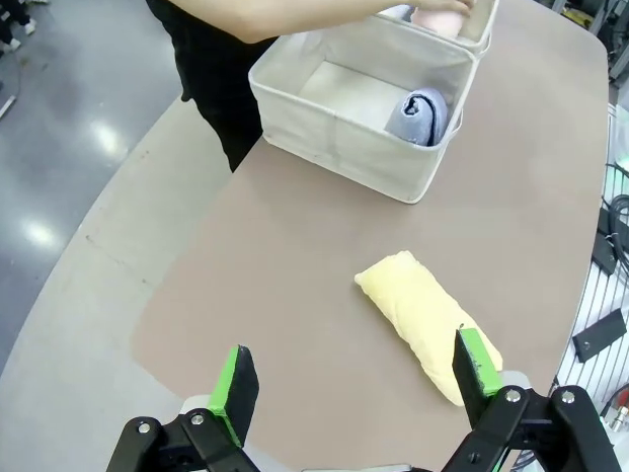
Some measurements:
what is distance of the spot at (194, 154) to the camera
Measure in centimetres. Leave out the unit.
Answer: 163.5
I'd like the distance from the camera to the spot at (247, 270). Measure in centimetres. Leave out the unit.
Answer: 52.2
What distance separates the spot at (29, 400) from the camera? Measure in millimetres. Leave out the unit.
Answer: 1248
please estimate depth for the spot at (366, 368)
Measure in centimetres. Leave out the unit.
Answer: 46.8
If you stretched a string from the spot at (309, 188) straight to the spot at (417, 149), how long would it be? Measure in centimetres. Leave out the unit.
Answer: 19.6
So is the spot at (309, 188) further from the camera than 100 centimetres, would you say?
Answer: No
